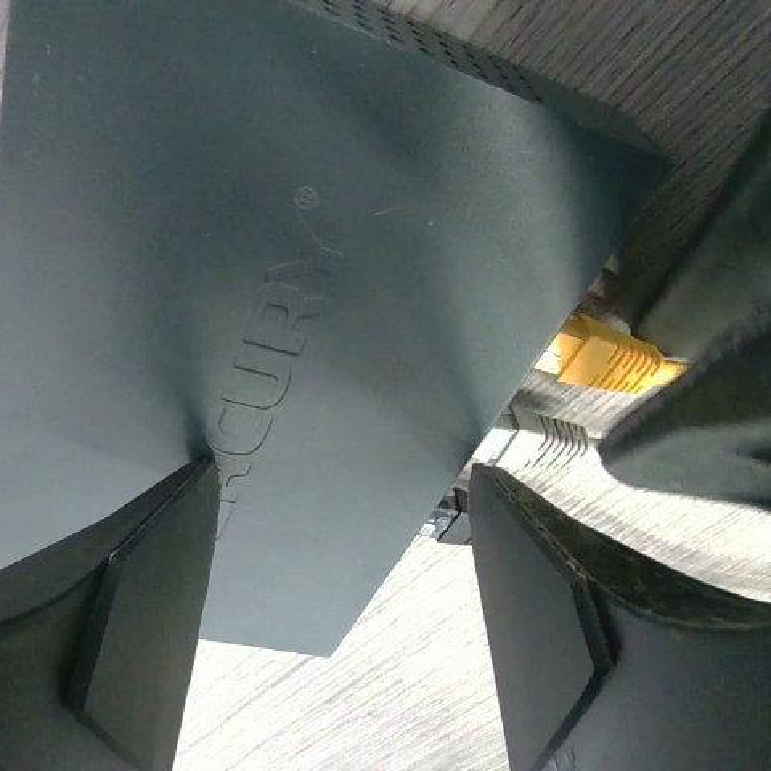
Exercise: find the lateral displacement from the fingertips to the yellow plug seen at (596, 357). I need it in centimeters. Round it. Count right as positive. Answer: +5
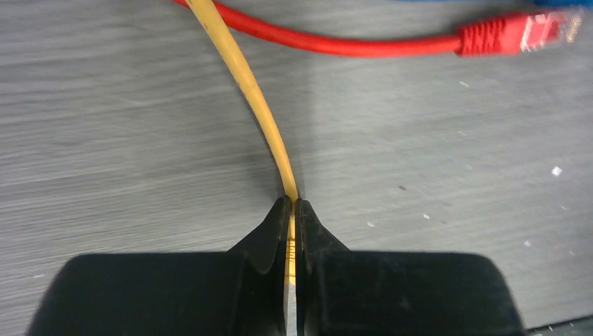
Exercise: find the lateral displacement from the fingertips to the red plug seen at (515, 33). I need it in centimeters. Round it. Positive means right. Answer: +9
